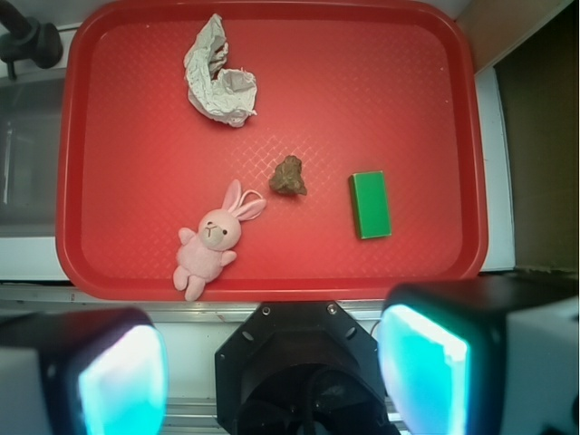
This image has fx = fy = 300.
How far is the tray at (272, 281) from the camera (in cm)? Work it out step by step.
Physical size ~ 40.4 cm
Edge pixels: (60, 150), (481, 150)
Size in pixels = 481 - 60 = 421 px
Depth = focal length * physical size / size in pixels = 300 * 40.4 / 421 = 28.8 cm
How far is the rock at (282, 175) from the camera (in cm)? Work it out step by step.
Physical size ~ 2.5 cm
Edge pixels: (272, 175), (301, 175)
Size in pixels = 301 - 272 = 29 px
Depth = focal length * physical size / size in pixels = 300 * 2.5 / 29 = 25.9 cm
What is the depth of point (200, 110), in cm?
26.5
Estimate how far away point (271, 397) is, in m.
0.190
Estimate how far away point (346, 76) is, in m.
0.296
